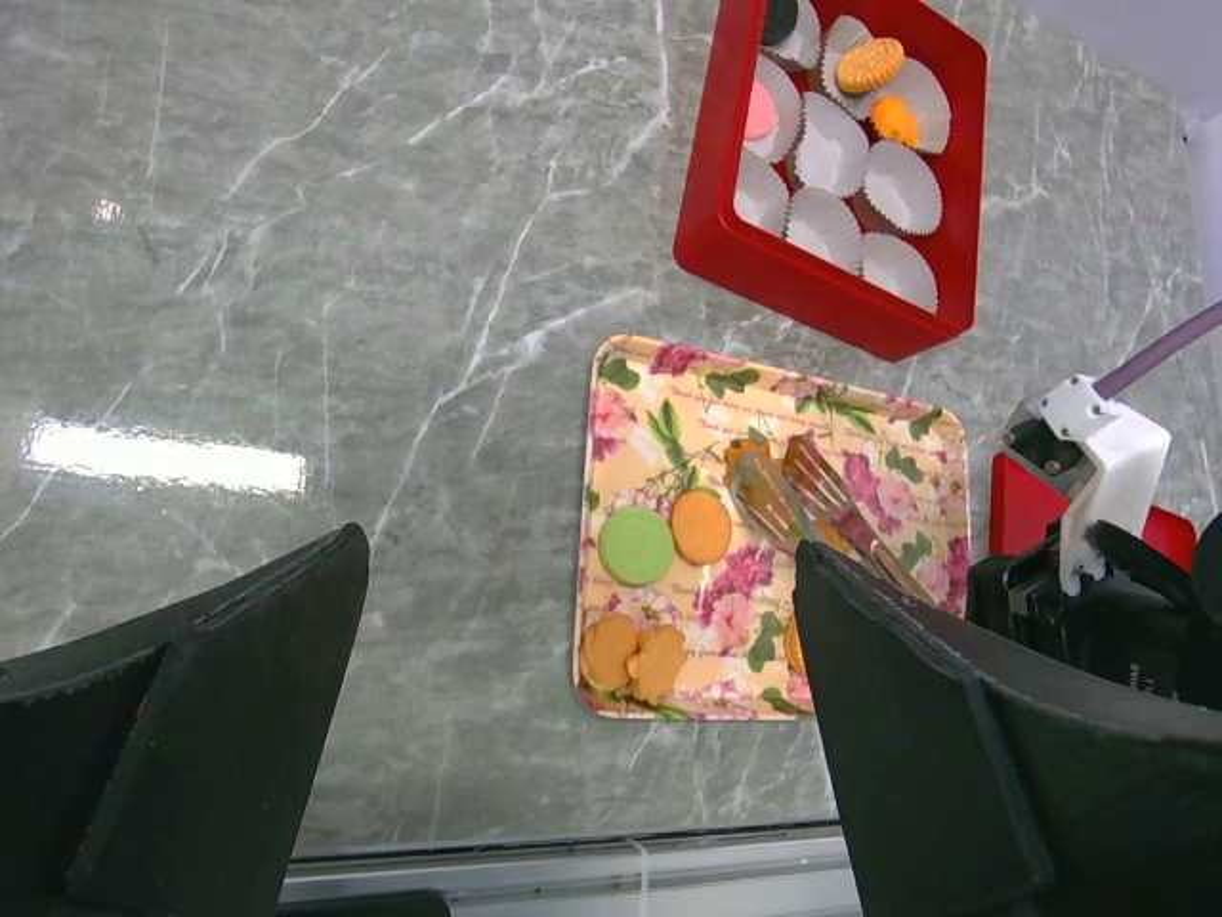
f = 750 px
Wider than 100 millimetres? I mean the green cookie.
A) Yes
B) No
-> B)
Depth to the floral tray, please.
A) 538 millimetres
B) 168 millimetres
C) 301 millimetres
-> A)
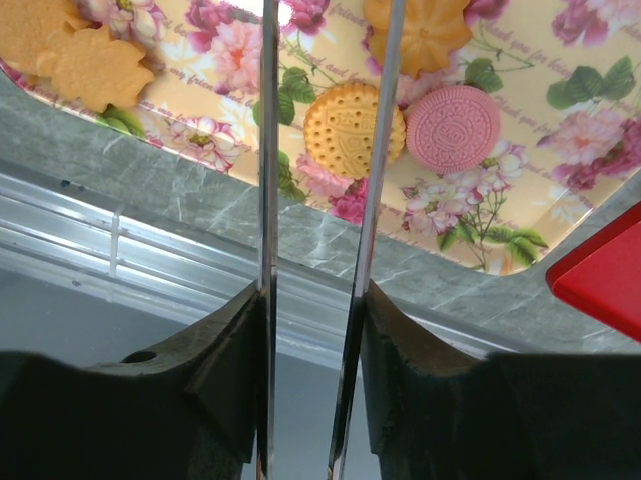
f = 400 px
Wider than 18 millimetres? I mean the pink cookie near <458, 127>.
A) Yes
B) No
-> A)
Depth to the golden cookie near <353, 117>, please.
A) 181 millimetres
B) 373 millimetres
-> A)
